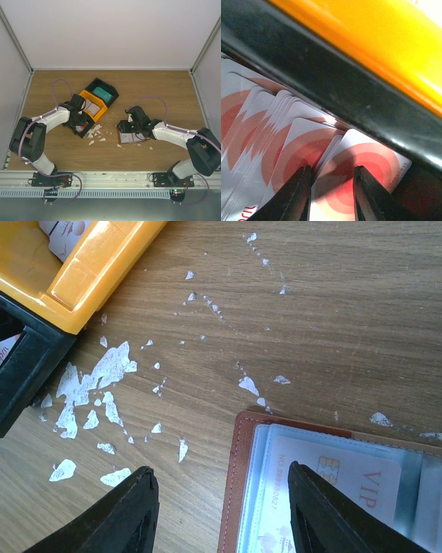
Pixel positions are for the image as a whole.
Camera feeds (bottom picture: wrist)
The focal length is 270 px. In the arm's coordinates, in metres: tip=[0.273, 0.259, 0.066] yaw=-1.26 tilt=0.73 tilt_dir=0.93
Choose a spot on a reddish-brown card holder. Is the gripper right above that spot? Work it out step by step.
Reddish-brown card holder: pixel (232, 498)
Where the gripper would land: (264, 462)
Error right in the picture ≈ -0.020 m
Error up in the picture ≈ -0.021 m
Picture right, in the arm's axes = (cos(yaw), sin(yaw)) = (cos(-1.26), sin(-1.26)) = (0.306, -0.952)
Picture up, in the arm's axes = (-sin(yaw), cos(yaw)) = (0.952, 0.306)
Move = error right * picture right + error up * picture up = -0.020 * (0.306, -0.952) + (-0.021) * (0.952, 0.306) = (-0.026, 0.013) m
Target = tip + move = (0.273, 0.259) + (-0.026, 0.013) = (0.247, 0.272) m
Length of the move = sqrt((-0.026)^2 + 0.013^2) = 0.029 m
Lined up (within 0.02 m)? 0.029 >= 0.02, so no
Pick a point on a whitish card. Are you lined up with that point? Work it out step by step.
Whitish card: pixel (338, 473)
Where the gripper would land: (264, 462)
Error right in the picture ≈ 0.034 m
Error up in the picture ≈ -0.002 m
Picture right, in the arm's axes = (cos(yaw), sin(yaw)) = (cos(-1.26), sin(-1.26)) = (0.306, -0.952)
Picture up, in the arm's axes = (-sin(yaw), cos(yaw)) = (0.952, 0.306)
Move = error right * picture right + error up * picture up = 0.034 * (0.306, -0.952) + (-0.002) * (0.952, 0.306) = (0.009, -0.033) m
Target = tip + move = (0.273, 0.259) + (0.009, -0.033) = (0.282, 0.226) m
Length of the move = sqrt(0.009^2 + (-0.033)^2) = 0.034 m
Lined up (within 0.02 m)? 0.034 >= 0.02, so no
